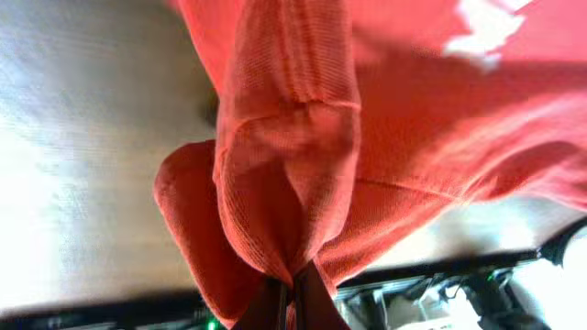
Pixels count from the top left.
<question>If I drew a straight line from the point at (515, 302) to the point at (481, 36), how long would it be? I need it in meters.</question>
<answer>My estimate is 0.572 meters.</answer>
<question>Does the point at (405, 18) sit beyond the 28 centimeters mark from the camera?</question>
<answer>Nope.</answer>
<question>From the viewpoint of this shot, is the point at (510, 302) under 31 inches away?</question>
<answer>Yep.</answer>
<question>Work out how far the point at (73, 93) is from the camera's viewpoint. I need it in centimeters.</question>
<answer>I'd estimate 12.8 centimeters.</answer>
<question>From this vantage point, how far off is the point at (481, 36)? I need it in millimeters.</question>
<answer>The camera is 153 millimeters from the point at (481, 36).</answer>
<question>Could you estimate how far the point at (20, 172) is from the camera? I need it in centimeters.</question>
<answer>Roughly 15.3 centimeters from the viewpoint.</answer>
